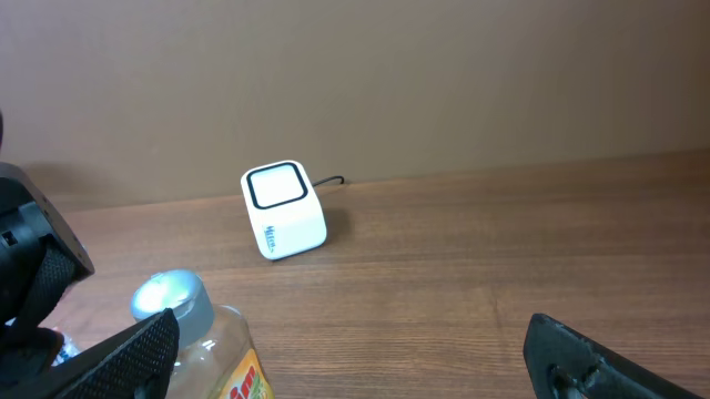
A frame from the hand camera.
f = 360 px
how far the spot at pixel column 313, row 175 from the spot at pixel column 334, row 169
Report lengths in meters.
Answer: 0.041 m
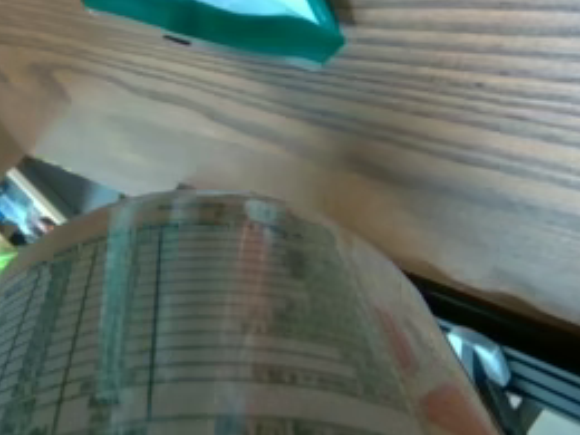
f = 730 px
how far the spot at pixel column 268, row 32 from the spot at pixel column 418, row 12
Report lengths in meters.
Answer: 0.062 m
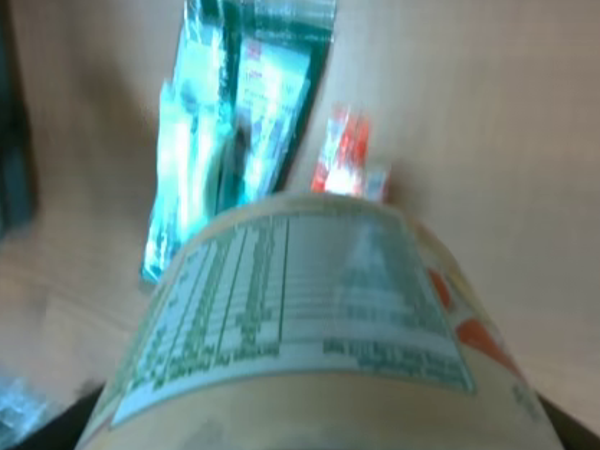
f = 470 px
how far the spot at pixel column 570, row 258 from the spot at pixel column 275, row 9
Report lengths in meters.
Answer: 0.277 m
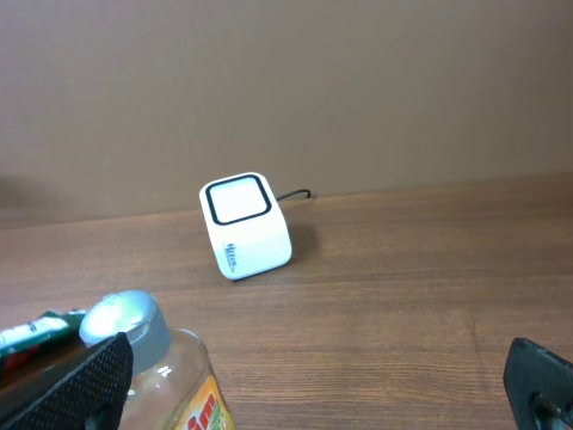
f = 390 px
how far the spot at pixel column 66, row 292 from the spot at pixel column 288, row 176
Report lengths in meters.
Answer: 0.346 m
